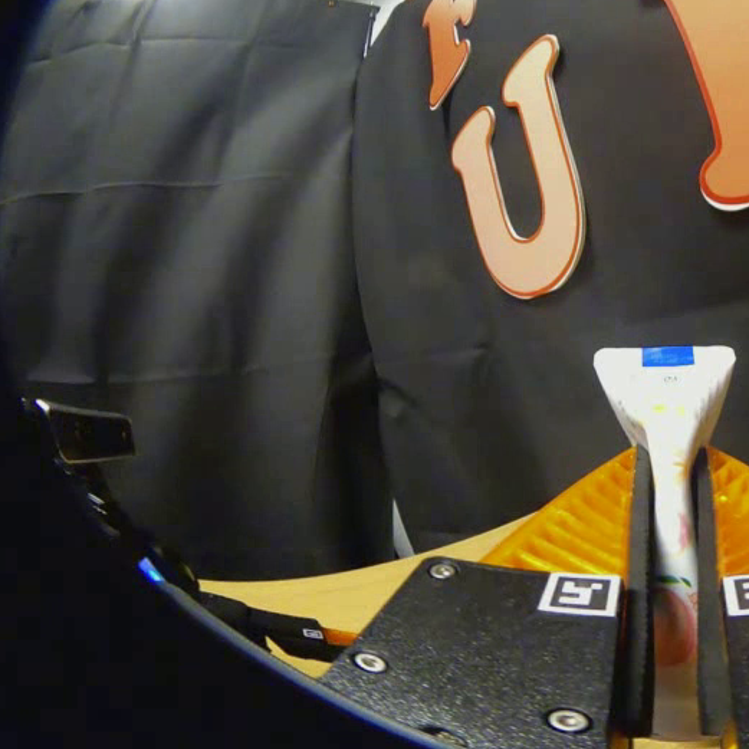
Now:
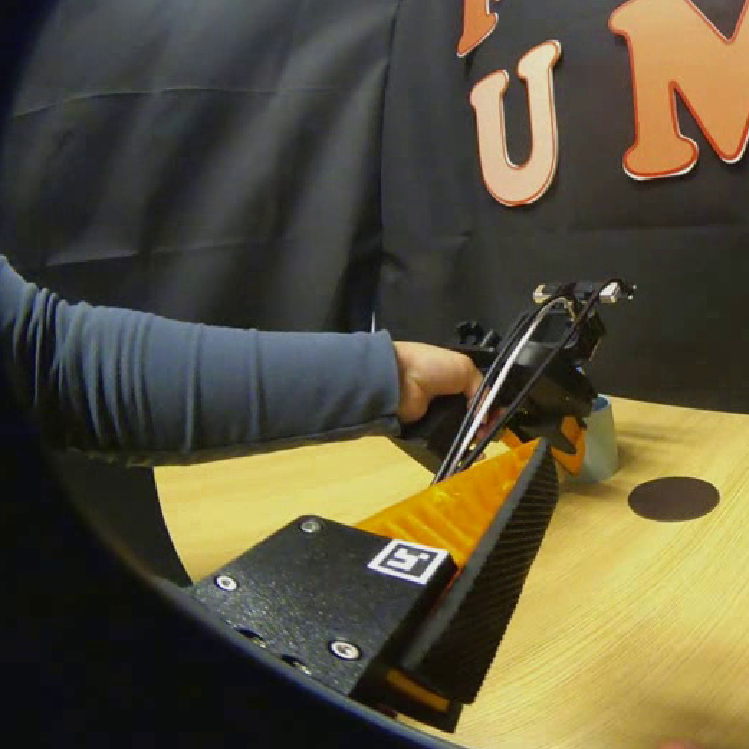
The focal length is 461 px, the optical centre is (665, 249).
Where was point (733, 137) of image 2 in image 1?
out of view
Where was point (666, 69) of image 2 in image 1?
[741, 16]
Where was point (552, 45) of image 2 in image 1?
[546, 42]
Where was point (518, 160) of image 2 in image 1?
[526, 227]
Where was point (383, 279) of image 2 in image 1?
[383, 414]
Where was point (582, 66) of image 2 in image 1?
[595, 55]
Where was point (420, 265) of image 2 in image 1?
[425, 392]
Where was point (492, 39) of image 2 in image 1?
[467, 72]
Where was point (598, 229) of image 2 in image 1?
[676, 312]
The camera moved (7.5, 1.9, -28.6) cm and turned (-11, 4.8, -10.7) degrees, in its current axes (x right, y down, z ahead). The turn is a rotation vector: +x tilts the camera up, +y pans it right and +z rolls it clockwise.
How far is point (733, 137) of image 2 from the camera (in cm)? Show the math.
In image 1: out of view, so can't triangulate
Depth: about 53.0 cm
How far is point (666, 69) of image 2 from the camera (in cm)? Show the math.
In image 1: (741, 16)
Lens distortion: too large to triangulate
Depth: about 56.1 cm
